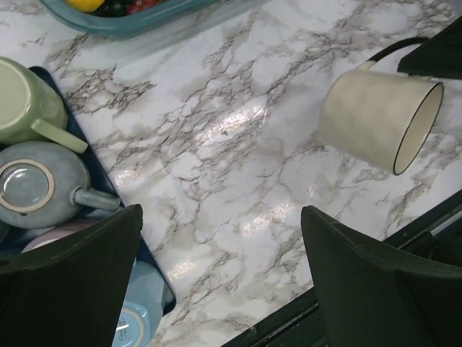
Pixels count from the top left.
Side of the blue tray @ (18, 238) the gripper is on (as seen in the image): right
camera-frame move from the mug @ (379, 116) to the blue tray @ (18, 238): 40 cm left, 13 cm down and 10 cm forward
